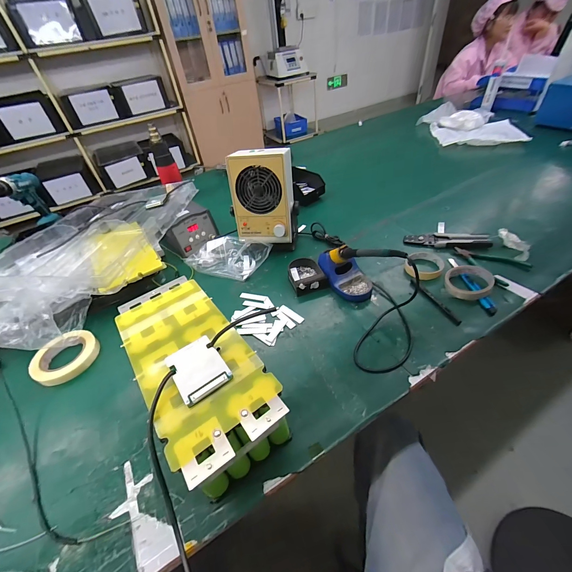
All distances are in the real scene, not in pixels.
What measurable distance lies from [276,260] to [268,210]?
127 mm

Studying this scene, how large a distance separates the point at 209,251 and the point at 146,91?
88.77 inches

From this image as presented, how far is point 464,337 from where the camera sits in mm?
515

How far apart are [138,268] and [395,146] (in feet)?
4.487

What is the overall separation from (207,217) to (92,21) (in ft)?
7.156

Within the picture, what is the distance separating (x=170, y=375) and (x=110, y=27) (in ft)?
8.808

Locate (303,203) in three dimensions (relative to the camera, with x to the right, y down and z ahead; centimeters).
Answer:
(5.7, -26.4, 89.8)

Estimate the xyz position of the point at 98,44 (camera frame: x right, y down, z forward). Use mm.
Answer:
(-1315, -1694, 1972)

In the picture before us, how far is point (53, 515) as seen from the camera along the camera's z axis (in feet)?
1.241

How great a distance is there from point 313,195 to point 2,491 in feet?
3.003

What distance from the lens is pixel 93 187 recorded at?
2.351m

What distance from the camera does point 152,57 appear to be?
2.139 m

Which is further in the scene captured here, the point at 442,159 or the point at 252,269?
the point at 442,159

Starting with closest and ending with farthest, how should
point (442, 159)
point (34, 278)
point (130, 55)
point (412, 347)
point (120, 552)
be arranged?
point (120, 552), point (412, 347), point (34, 278), point (442, 159), point (130, 55)

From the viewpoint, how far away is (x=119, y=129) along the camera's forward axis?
2308 millimetres

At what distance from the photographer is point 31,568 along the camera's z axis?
0.339 meters

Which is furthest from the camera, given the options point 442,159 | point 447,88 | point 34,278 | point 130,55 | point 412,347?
point 130,55

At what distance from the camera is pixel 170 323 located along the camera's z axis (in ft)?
1.401

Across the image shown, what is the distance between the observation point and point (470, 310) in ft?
1.830

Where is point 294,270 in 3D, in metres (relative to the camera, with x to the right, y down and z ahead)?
(0.021, -0.038, 0.681)

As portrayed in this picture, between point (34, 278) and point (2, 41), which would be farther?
point (2, 41)

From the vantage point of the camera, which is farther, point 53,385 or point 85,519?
point 53,385

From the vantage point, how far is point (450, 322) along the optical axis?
0.533 m
